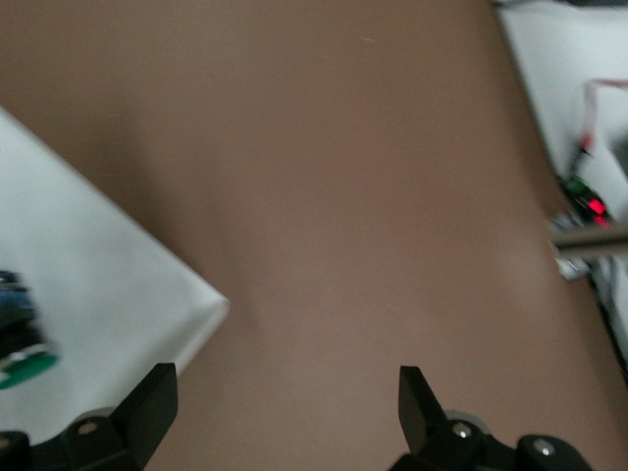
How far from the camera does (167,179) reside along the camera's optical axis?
1.269 ft

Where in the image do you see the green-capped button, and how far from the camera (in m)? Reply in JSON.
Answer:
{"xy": [23, 364], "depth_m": 0.298}

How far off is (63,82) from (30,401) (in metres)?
0.298

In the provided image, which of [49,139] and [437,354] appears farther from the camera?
[437,354]

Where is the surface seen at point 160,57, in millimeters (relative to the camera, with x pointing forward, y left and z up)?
(399, 165, 190)

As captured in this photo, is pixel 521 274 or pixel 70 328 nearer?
pixel 70 328

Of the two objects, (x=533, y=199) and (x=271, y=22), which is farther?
(x=533, y=199)

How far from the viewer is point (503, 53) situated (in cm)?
50.2

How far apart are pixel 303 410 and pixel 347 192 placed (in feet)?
0.786

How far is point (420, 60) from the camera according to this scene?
18.68 inches

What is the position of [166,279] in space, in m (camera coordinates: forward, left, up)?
(0.343, 0.136, -0.038)

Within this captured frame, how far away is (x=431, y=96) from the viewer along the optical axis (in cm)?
47.2

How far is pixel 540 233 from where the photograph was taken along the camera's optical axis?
0.483 meters

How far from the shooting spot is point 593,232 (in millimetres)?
452

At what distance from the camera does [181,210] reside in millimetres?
386

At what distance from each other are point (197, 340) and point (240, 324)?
0.224 ft

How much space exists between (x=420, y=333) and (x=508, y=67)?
1.214ft

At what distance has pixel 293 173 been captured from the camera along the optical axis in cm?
42.0
